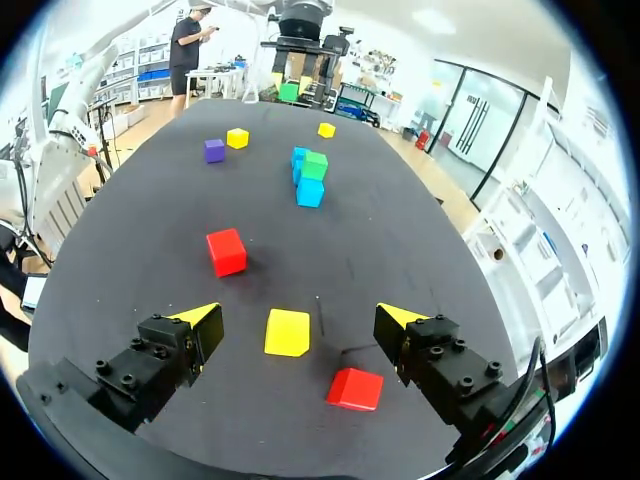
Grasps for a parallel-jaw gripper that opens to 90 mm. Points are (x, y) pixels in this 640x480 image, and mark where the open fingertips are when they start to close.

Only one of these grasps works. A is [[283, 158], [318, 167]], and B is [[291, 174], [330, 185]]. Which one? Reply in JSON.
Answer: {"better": "B", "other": "slips"}

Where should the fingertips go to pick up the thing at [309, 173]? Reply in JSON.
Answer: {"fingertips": [[292, 176], [328, 181]]}

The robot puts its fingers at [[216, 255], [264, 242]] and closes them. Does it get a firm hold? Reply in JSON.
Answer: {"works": false, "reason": "finger_hits_object"}

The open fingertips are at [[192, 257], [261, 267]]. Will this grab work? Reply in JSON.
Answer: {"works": true}

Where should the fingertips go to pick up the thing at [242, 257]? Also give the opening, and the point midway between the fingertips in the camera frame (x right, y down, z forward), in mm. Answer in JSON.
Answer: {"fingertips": [[201, 265], [251, 252]], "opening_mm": 53, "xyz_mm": [-78, 25, 195]}

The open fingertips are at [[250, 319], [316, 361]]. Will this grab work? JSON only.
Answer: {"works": true}

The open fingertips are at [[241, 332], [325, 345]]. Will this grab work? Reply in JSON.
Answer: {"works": true}

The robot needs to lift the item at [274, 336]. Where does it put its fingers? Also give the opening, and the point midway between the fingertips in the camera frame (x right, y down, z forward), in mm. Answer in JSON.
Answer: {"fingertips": [[252, 333], [315, 341]], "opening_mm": 53, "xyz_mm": [-18, 86, 157]}

